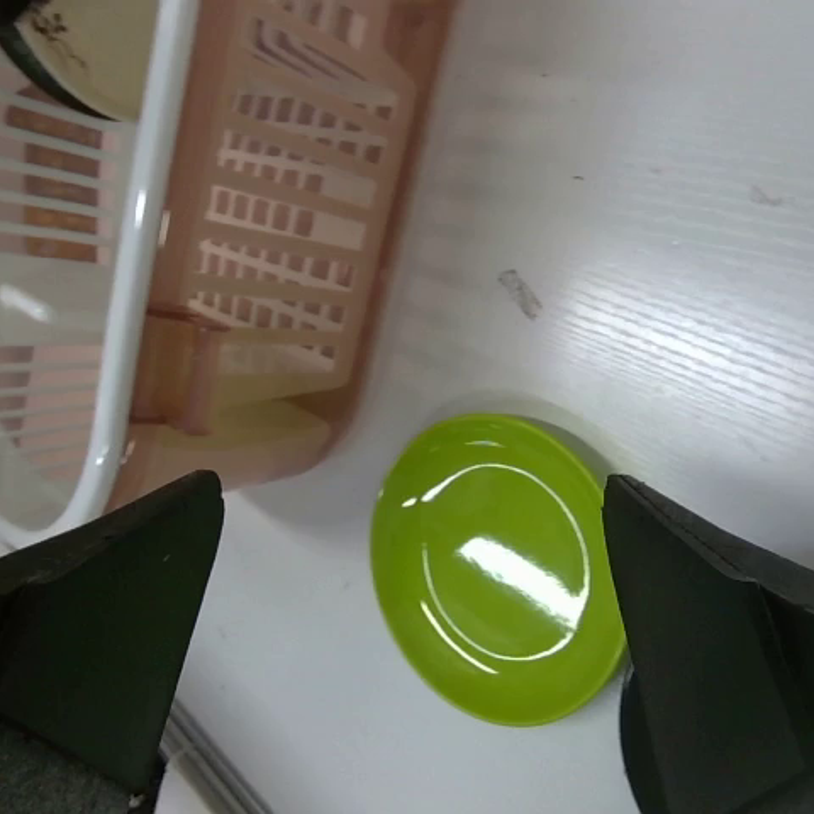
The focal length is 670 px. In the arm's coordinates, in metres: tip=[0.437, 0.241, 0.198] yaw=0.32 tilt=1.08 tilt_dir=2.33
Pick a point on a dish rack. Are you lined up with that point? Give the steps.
Dish rack: pixel (121, 323)
Where the gripper would land if it went straight down: (676, 464)
Offset right in the picture ~ -0.142 m
Offset up in the picture ~ 0.052 m
Picture right, in the arm's axes = (cos(yaw), sin(yaw)) = (cos(0.32), sin(0.32)) = (0.949, 0.315)
Picture up, in the arm's axes = (-sin(yaw), cos(yaw)) = (-0.315, 0.949)
Move = offset right * picture right + offset up * picture up = -0.142 * (0.949, 0.315) + 0.052 * (-0.315, 0.949) = (-0.151, 0.005) m
Target = tip + move = (0.437, 0.241) + (-0.151, 0.005) = (0.286, 0.246) m
Length of the move = sqrt((-0.151)**2 + 0.005**2) = 0.151 m
Lined up (within 0.02 m)? 0.151 >= 0.02, so no
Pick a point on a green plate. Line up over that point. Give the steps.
Green plate: pixel (490, 563)
Where the gripper would land if it went straight down: (676, 464)
Offset right in the picture ~ -0.091 m
Offset up in the picture ~ -0.052 m
Picture right, in the arm's axes = (cos(yaw), sin(yaw)) = (cos(0.32), sin(0.32)) = (0.949, 0.315)
Picture up, in the arm's axes = (-sin(yaw), cos(yaw)) = (-0.315, 0.949)
Move = offset right * picture right + offset up * picture up = -0.091 * (0.949, 0.315) + (-0.052) * (-0.315, 0.949) = (-0.070, -0.078) m
Target = tip + move = (0.437, 0.241) + (-0.070, -0.078) = (0.367, 0.163) m
Length of the move = sqrt((-0.070)**2 + (-0.078)**2) = 0.105 m
Lined up to begin with (within 0.02 m)? 0.105 >= 0.02, so no
